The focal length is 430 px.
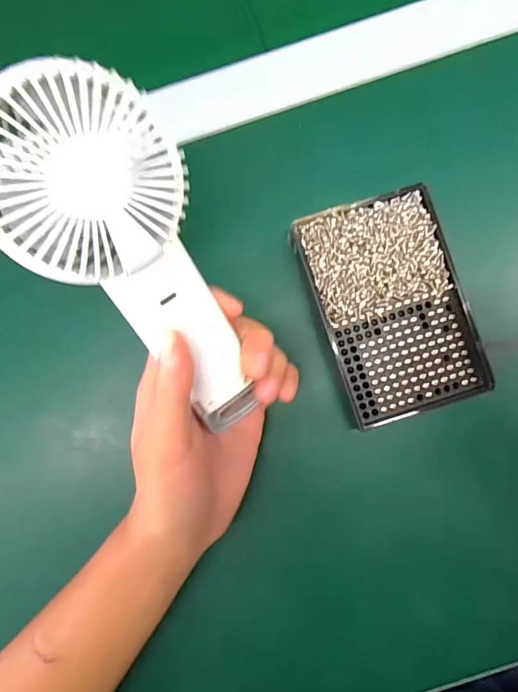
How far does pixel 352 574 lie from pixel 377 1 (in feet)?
3.734

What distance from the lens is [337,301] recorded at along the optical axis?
276 millimetres

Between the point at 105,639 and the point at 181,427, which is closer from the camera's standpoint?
the point at 181,427

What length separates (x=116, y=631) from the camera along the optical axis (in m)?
0.230

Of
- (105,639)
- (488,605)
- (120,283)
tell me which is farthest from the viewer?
(488,605)

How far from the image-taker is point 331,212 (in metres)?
0.274

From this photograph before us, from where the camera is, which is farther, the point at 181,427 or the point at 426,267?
the point at 426,267

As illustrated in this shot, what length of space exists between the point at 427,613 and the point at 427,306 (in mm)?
219

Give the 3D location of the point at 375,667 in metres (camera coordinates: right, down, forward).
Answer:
(0.081, 0.223, 0.300)

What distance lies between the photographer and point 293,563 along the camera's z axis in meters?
0.314

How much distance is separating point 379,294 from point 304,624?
0.772ft

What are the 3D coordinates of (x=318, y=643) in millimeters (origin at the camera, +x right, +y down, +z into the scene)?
(42, 208, 303)

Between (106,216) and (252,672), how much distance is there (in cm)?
29.6

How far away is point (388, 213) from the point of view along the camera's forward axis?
10.71 inches

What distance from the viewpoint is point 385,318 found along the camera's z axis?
0.278 meters

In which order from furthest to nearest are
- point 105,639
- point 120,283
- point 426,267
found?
1. point 426,267
2. point 105,639
3. point 120,283

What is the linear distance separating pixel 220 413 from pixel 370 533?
0.173 meters

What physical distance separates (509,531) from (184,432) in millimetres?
257

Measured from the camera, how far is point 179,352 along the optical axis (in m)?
0.196

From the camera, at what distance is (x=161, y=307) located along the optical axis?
0.196 metres

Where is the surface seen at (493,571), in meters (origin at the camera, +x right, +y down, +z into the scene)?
(0.167, 0.160, 0.308)

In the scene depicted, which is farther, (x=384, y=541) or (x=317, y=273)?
(x=384, y=541)

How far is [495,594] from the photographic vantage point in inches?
11.95
